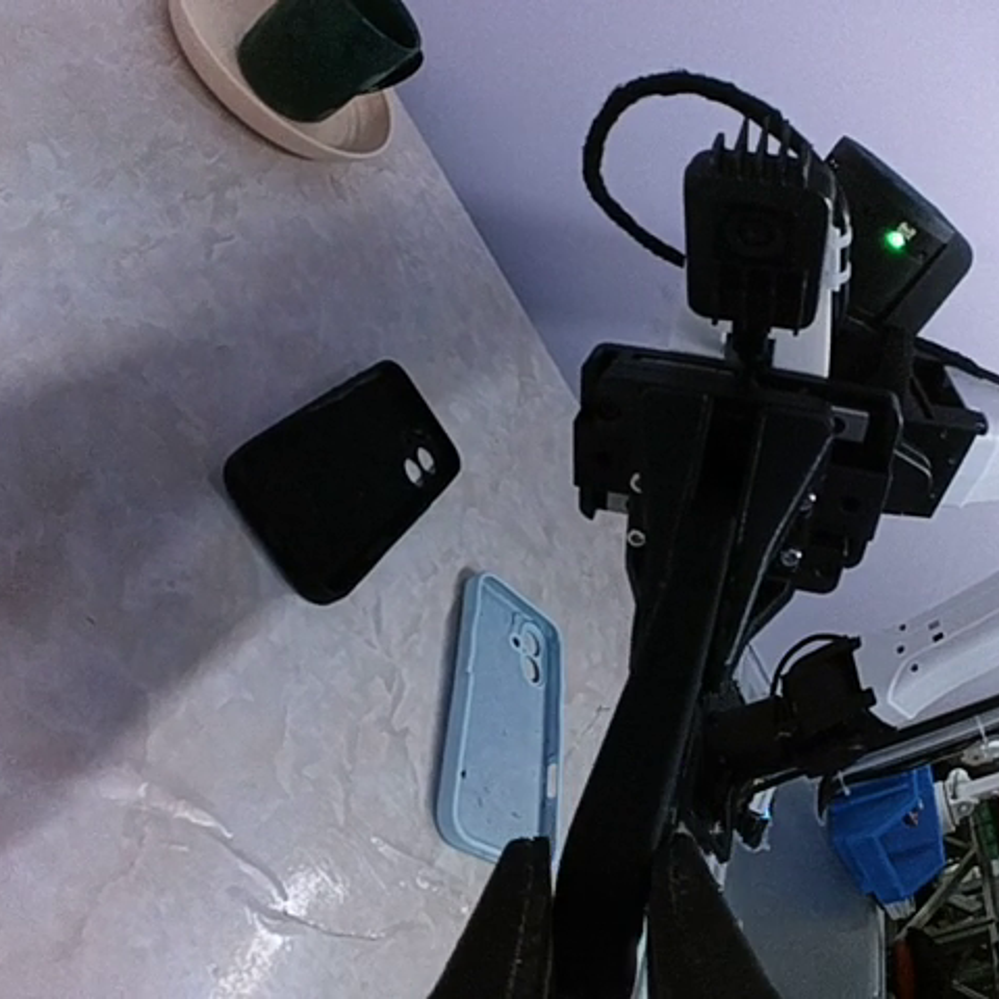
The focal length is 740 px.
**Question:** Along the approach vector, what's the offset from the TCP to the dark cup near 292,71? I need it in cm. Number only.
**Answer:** 37.2

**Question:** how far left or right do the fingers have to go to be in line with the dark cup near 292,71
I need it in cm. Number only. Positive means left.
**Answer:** 17.3

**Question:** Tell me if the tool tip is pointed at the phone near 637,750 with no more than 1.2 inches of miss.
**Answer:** Yes

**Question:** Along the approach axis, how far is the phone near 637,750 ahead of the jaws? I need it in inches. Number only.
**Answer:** 0.4

